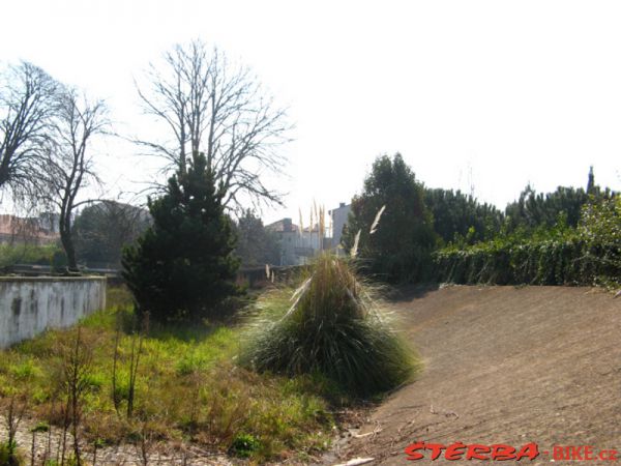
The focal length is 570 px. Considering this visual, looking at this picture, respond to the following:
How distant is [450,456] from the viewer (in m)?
3.88

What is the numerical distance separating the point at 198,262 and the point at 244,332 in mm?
7272

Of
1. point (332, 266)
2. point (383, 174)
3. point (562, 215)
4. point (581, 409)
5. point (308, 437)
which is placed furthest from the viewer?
point (383, 174)

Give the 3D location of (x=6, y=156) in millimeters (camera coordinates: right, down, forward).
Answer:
(-12125, -3036, 22812)

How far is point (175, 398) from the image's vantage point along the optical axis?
607cm

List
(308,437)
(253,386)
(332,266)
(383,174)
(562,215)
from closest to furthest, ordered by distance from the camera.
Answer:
(308,437)
(253,386)
(332,266)
(562,215)
(383,174)

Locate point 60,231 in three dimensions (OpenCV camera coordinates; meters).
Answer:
(-12.85, -0.08, 29.39)

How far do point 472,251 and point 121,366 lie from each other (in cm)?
1044

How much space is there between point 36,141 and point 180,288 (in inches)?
501

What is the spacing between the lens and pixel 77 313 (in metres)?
14.0

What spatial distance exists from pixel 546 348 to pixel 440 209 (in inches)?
850

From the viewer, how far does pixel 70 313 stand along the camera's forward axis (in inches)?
535

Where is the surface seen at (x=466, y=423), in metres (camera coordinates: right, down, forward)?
(1.25, 1.52, 4.57)

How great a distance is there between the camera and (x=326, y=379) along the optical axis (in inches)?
289

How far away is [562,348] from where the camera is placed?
6082 mm

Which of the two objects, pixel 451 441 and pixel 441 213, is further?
pixel 441 213

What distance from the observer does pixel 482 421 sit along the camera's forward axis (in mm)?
4410

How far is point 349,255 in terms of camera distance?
8.77 metres

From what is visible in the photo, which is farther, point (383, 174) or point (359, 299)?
point (383, 174)

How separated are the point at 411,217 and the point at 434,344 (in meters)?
11.3

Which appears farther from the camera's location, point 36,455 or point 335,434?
point 335,434

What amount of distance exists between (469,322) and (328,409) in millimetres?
5040

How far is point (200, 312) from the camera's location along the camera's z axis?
610 inches
